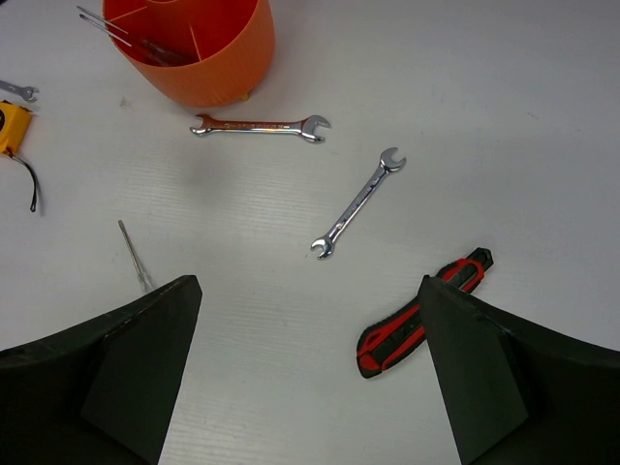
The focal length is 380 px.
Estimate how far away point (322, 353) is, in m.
0.358
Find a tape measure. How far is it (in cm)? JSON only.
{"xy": [15, 118], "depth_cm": 42.2}
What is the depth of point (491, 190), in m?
0.368
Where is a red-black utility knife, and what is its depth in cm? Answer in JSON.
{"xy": [392, 338], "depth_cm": 33.8}
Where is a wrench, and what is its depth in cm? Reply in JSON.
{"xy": [388, 165], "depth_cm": 38.2}
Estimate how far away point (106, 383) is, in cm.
8.2
